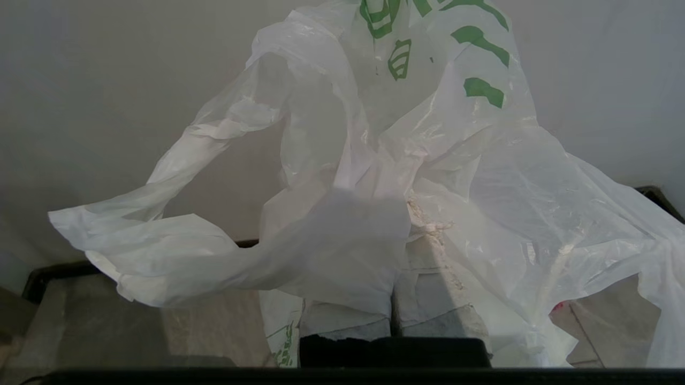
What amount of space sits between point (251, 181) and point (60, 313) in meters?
0.564

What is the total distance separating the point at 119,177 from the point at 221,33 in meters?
0.351

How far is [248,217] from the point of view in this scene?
77.8 cm

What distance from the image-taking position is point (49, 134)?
537mm

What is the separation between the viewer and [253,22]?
454 mm

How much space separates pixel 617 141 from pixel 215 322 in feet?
3.244

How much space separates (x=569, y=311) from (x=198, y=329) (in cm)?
81.1

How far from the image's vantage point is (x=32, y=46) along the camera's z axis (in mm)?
436

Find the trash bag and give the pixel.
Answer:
[428, 176]

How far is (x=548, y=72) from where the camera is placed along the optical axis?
59.5cm

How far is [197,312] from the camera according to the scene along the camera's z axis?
779mm

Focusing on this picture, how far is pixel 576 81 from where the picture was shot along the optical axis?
618 mm

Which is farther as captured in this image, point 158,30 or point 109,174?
point 109,174

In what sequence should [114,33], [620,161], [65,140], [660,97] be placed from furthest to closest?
[620,161] → [660,97] → [65,140] → [114,33]

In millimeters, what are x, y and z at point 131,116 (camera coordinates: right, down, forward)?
(-328, -119, 534)

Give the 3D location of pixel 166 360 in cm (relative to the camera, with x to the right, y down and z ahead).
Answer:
(-37.1, 34.8, 71.7)

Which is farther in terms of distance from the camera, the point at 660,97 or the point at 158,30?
the point at 660,97

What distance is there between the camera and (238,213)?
30.00 inches
